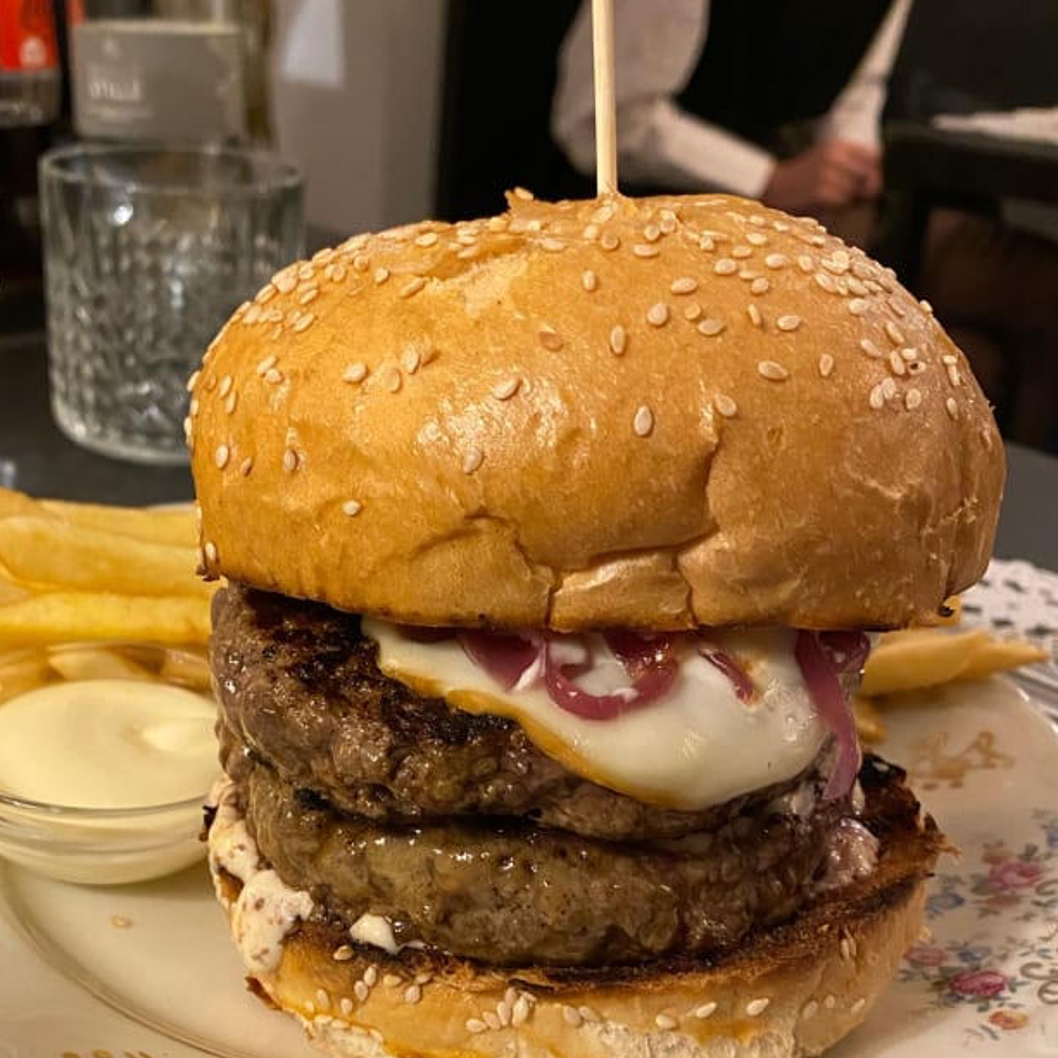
Q: Give me the longest visible dimension of the top bun at (x=596, y=427). Tell me briefly.
A: I make the top bun at (x=596, y=427) about 11.6 cm.
Q: Before I go further, how long is the textured glass tumbler at (x=152, y=278)? Tell me briefly.
A: I make the textured glass tumbler at (x=152, y=278) about 8.5 cm.
Q: Next: the textured glass tumbler at (x=152, y=278) or the melted cheese slice at (x=642, y=736), which is closer to the camera? Tell me briefly.
A: It's the melted cheese slice.
Q: Checking: how far is the bottom bun at (x=587, y=1007) from my camera right now? Tell me briefly.
A: 31.8 cm or so.
